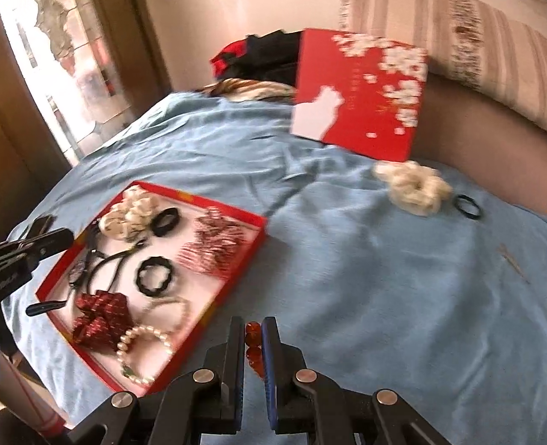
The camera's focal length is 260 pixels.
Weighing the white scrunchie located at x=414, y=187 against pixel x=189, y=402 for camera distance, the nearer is pixel x=189, y=402.
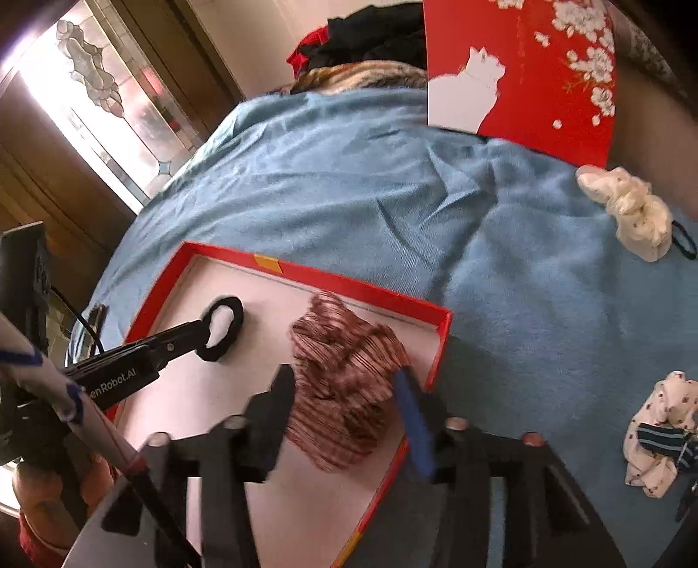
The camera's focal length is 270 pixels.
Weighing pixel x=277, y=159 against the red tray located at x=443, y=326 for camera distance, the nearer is the red tray located at x=443, y=326.
